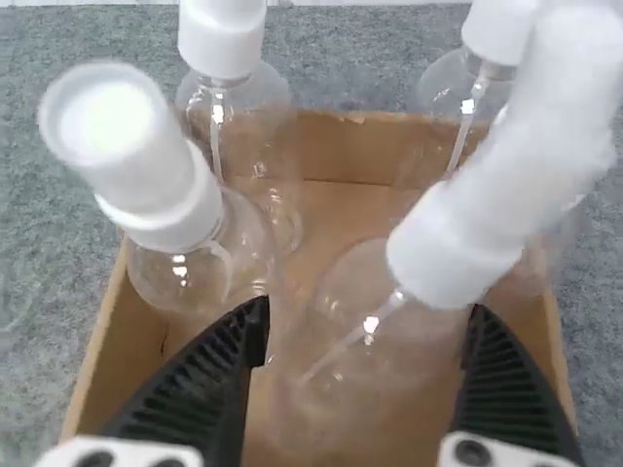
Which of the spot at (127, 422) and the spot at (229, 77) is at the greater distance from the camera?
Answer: the spot at (229, 77)
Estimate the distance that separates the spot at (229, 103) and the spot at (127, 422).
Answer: 4.1 in
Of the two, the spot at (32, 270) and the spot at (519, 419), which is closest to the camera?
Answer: the spot at (519, 419)
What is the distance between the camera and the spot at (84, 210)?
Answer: 10.2 in
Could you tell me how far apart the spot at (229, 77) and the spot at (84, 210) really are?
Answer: 6.6 in
